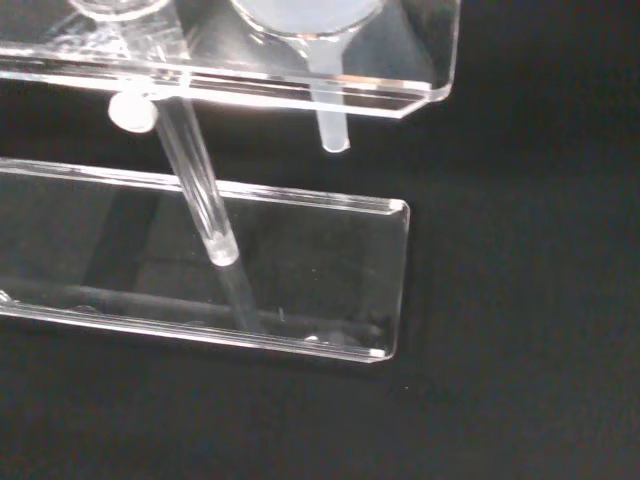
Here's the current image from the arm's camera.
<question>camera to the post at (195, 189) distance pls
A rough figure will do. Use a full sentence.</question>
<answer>From where the picture was taken, the post at (195, 189) is about 28 cm away.</answer>
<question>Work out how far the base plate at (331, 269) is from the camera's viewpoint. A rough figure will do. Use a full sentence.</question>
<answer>The base plate at (331, 269) is at a depth of 34 cm.</answer>
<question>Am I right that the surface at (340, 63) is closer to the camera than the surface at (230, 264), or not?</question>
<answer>yes</answer>
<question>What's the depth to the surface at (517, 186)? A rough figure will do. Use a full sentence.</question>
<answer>From the viewpoint of this photo, the surface at (517, 186) is 36 cm away.</answer>
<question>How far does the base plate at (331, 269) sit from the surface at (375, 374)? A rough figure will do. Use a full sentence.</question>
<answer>In the real scene, the surface at (375, 374) and the base plate at (331, 269) are separated by 6 cm, point to point.</answer>
